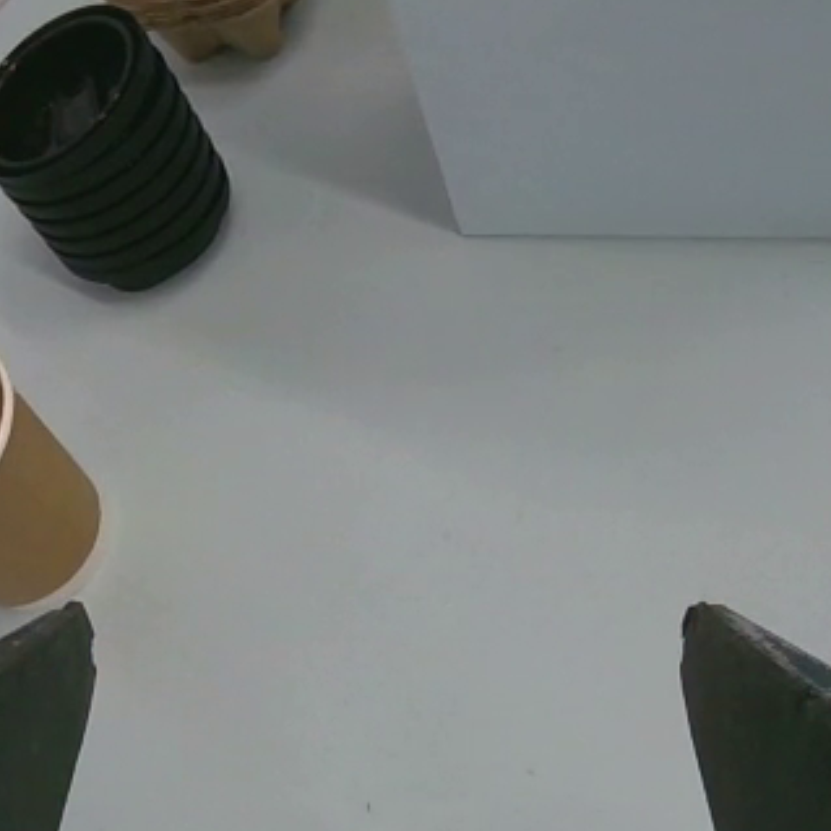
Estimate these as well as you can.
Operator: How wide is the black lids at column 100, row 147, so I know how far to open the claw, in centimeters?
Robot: 11.6 cm
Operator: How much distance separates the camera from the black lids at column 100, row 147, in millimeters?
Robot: 406 mm
